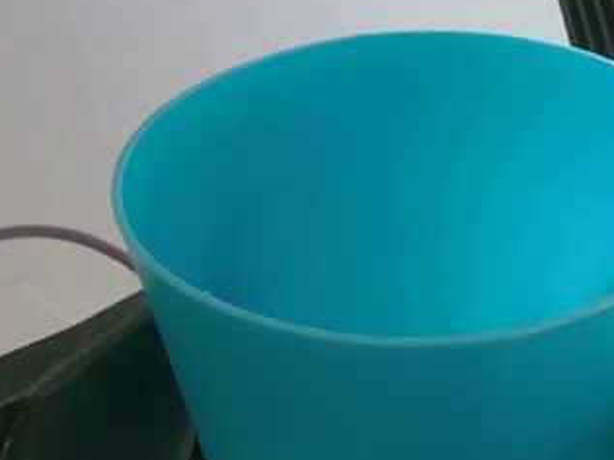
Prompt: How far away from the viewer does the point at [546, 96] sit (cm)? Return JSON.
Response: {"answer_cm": 13.2}

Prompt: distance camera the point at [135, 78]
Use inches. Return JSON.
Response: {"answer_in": 32.0}

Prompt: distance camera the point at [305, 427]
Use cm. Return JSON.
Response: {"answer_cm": 9.3}

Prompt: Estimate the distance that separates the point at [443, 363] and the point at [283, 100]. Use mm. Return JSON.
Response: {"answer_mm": 72}

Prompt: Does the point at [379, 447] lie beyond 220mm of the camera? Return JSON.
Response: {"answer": false}

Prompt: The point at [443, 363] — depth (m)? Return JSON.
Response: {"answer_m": 0.081}

